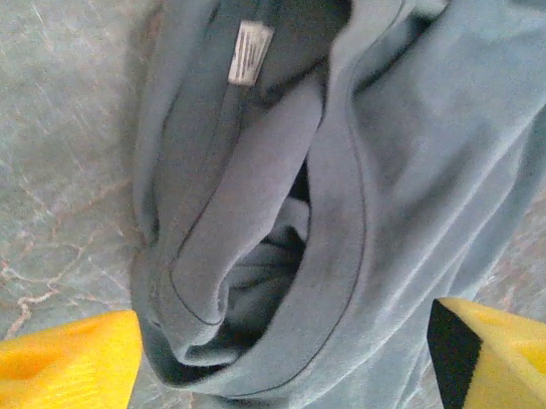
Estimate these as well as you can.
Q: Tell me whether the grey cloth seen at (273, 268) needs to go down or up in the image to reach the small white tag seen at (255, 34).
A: Up
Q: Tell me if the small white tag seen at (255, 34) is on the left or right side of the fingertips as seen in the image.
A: Left
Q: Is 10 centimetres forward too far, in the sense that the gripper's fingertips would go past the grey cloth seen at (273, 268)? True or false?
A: True
